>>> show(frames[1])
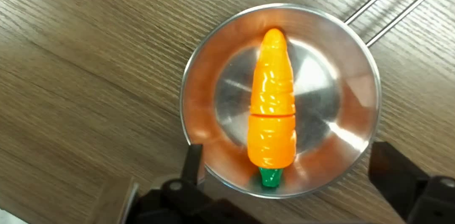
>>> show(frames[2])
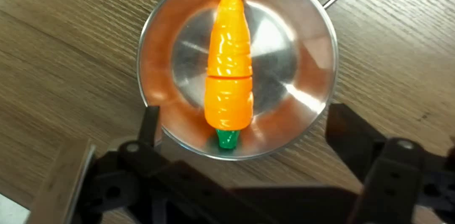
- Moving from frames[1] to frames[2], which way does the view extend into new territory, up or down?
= down
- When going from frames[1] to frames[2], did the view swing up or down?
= down
